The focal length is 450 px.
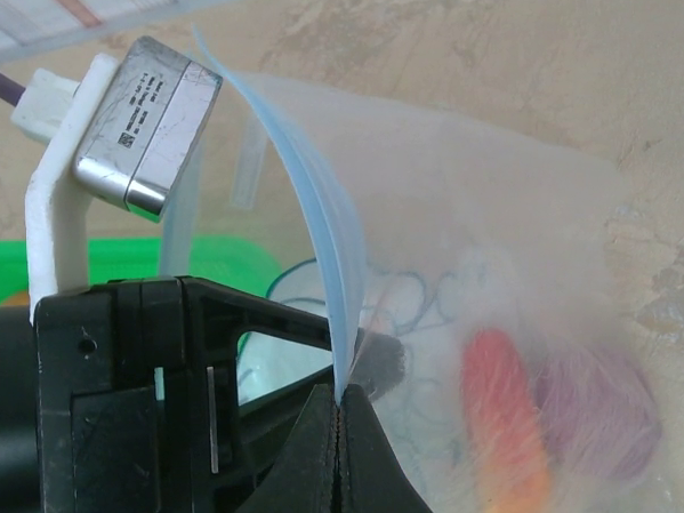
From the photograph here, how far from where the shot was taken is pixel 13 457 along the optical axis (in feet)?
0.333

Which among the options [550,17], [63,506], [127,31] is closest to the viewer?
[63,506]

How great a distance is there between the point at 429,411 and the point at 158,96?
0.298 m

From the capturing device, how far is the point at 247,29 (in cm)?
51.1

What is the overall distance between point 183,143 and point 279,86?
38.5 cm

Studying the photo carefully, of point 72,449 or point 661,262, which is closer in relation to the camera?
point 72,449

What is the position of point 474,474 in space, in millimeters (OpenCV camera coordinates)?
(94, 155, 319)

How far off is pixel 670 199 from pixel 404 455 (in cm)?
27.2

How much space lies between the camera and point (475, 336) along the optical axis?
344 millimetres

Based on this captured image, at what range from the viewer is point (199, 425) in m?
0.107

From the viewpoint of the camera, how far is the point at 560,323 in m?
0.329

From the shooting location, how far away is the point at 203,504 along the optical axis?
0.105m

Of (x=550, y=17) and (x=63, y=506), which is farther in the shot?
(x=550, y=17)

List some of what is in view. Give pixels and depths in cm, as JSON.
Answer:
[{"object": "zip-top bag", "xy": [463, 203], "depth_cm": 37.6}]

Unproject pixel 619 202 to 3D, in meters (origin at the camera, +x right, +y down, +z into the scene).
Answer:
(0.210, -0.041, 0.341)

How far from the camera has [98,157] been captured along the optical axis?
0.365 ft

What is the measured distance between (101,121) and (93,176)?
0.046 ft

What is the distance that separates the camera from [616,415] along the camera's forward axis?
11.97 inches
